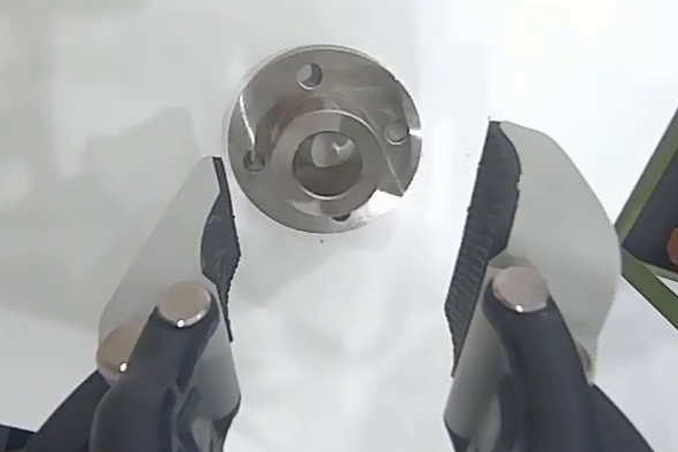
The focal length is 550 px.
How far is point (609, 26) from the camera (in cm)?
16.1
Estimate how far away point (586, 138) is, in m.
0.173
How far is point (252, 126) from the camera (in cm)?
15.8
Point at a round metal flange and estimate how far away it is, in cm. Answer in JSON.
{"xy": [324, 130], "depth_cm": 15.4}
